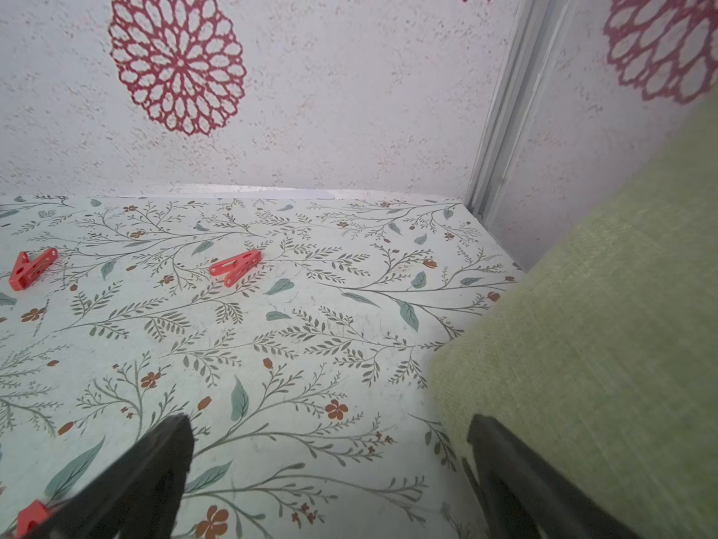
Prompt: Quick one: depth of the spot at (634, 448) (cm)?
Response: 11.4

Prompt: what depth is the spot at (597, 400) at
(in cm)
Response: 12.8

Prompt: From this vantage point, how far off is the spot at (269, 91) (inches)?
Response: 16.8

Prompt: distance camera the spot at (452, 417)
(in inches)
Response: 7.5

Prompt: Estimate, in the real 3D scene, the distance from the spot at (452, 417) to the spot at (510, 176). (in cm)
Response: 41.2

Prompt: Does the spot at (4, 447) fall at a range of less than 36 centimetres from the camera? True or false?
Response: true

